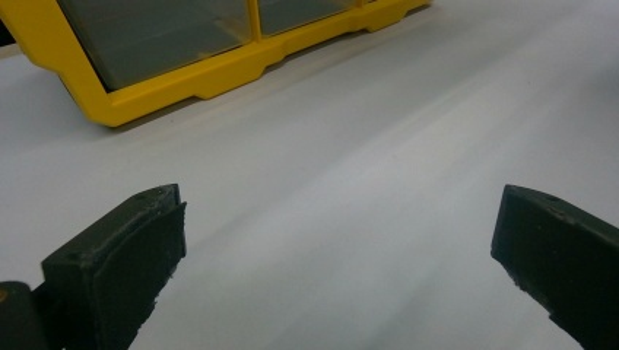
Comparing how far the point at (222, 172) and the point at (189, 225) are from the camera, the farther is the point at (222, 172).
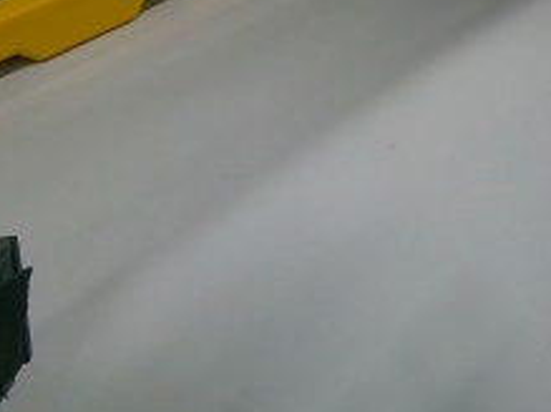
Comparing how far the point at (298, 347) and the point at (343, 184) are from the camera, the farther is the point at (343, 184).
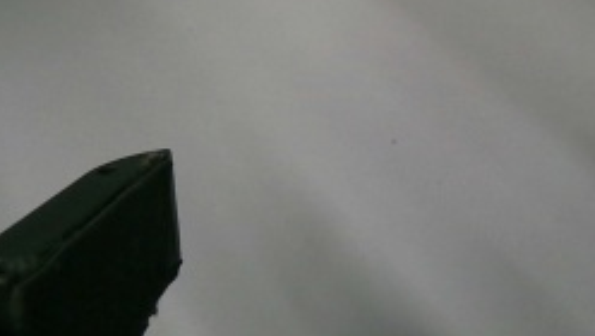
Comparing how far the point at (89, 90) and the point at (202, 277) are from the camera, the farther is the point at (89, 90).
